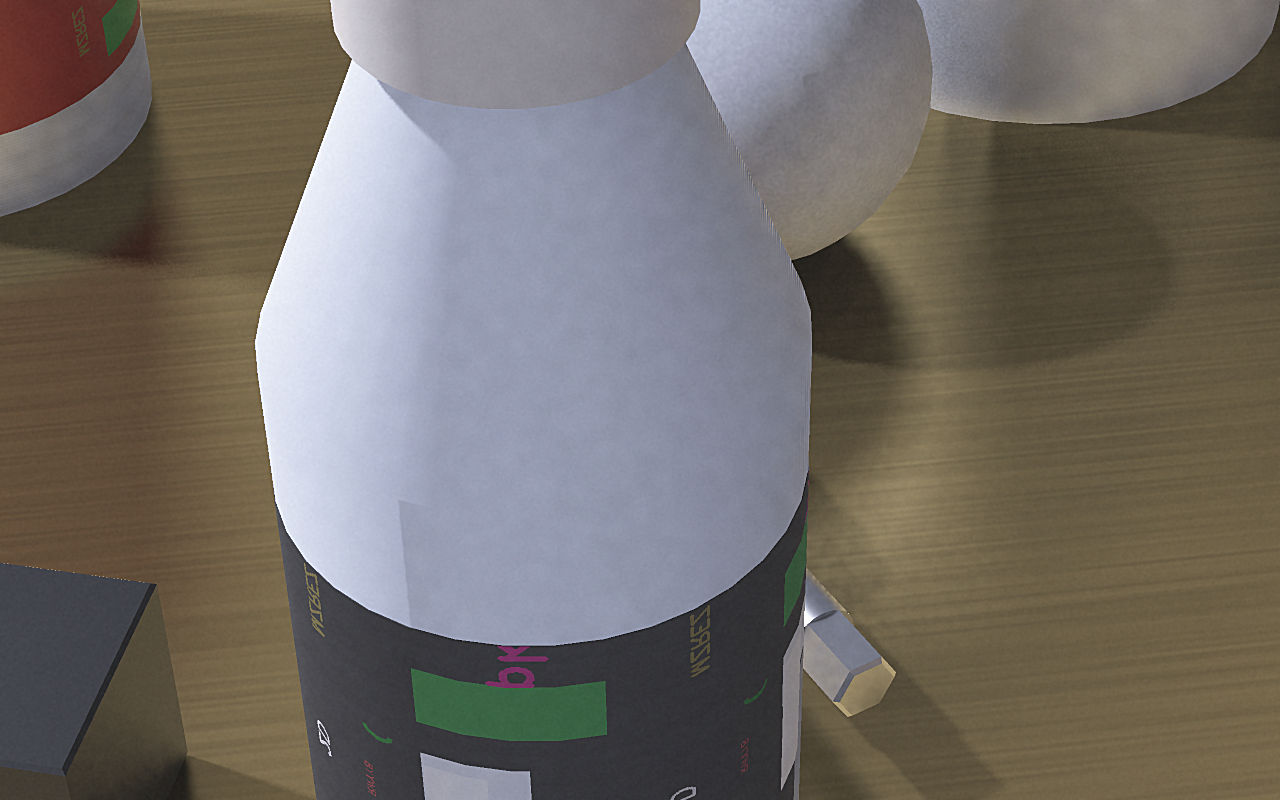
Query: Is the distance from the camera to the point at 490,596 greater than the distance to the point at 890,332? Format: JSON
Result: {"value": false}
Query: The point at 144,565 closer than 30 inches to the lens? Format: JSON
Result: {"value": true}
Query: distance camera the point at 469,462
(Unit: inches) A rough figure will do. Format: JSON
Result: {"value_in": 9}
